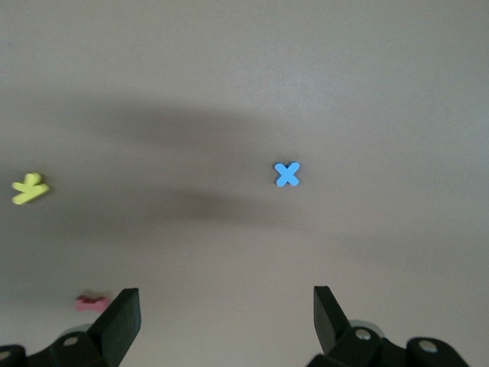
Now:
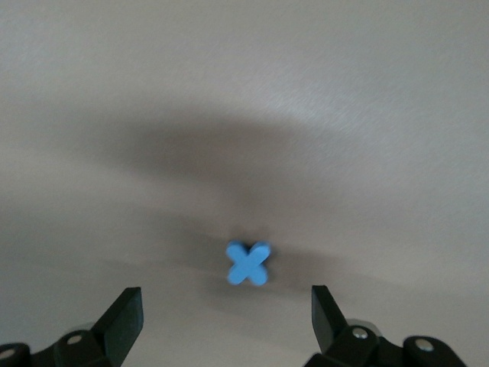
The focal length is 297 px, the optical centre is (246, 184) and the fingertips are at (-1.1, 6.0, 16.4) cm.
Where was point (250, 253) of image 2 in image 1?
[288, 167]
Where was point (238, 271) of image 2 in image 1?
[282, 178]
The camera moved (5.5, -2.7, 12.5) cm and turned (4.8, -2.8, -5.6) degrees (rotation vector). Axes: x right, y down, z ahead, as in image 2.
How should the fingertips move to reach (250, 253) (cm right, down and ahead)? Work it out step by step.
Match in image 1: (288, 167)
Lens distortion: small
Corrected for the turn = (288, 167) rotated by (-4.8, 2.8, 5.6) degrees = (303, 197)
Disparity in y = 197 - 253 = -56 px
Pixels from centre = 197 - 184 = 13 px
Depth = (focal length * move down - pixels from centre * move ahead) / disparity = (297 * (-2.7) - 13 * 12.5) / (-56) = (-801.9 - 162.5) / (-56) = -964.4 / (-56) = 17.2 cm
Right of the camera = (x - centre x) * depth / focal length = (250 - 246) * 17.2 / 297 = 0.2 cm
Down from the camera = (y - centre y) * depth / focal length = (253 - 184) * 17.2 / 297 = 4.0 cm
From the fingertips = (right, down, depth) - fingertips = (0.2, 4.0, 17.2) - (-1.1, 6.0, 16.4) = (1.3, -2.0, 0.8) cm
If I closed now, would that point be between the fingertips? no
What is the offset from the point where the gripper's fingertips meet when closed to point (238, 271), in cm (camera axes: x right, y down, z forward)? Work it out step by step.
Match in image 1: (282, 178)
Lens distortion: small
Corrected for the turn = (282, 178) rotated by (-4.8, 2.8, 5.6) degrees = (296, 207)
Disparity in y = 207 - 271 = -64 px
Pixels from centre = 207 - 184 = 23 px
Depth = (focal length * move down - pixels from centre * move ahead) / disparity = (297 * (-2.7) - 23 * 12.5) / (-64) = (-801.9 - 287.5) / (-64) = -1089.4 / (-64) = 17.0 cm
Right of the camera = (x - centre x) * depth / focal length = (238 - 246) * 17.0 / 297 = -0.5 cm
Down from the camera = (y - centre y) * depth / focal length = (271 - 184) * 17.0 / 297 = 5.0 cm
From the fingertips = (right, down, depth) - fingertips = (-0.5, 5.0, 17.0) - (-1.1, 6.0, 16.4) = (0.6, -1.0, 0.6) cm
If I closed now, would that point be between the fingertips? maybe
